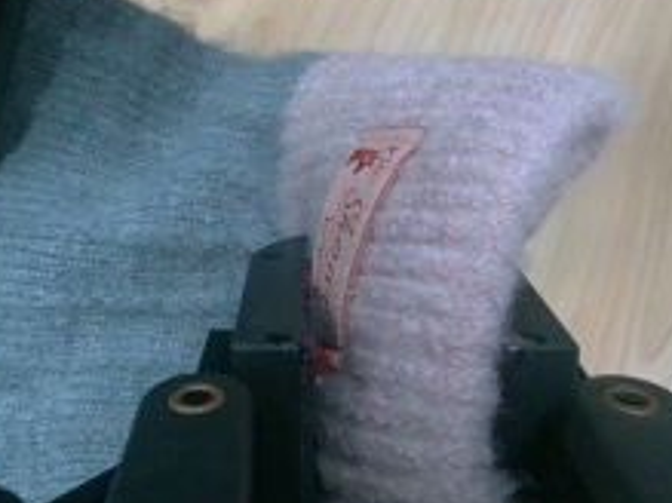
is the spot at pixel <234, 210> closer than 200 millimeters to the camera Yes
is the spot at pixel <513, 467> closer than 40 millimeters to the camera No
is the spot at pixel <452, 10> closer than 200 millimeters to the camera No
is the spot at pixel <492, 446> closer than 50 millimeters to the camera No
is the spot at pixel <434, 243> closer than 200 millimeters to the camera Yes
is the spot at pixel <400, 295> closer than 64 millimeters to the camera No
